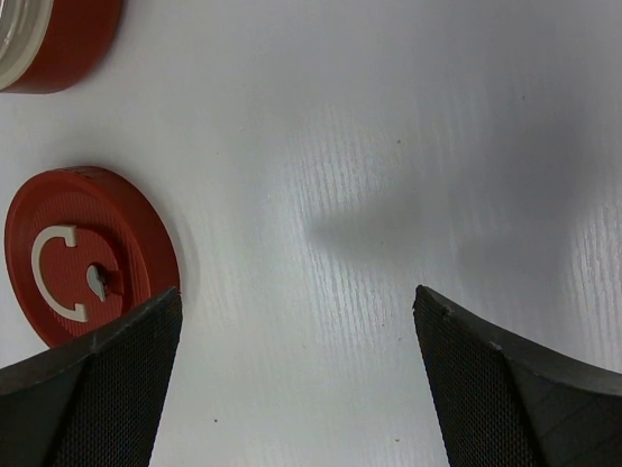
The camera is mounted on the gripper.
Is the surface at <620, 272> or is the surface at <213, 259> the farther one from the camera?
The surface at <213, 259> is the more distant one.
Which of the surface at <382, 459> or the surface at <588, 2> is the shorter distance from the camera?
the surface at <588, 2>
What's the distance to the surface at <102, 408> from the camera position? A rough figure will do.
The depth is 3 inches.
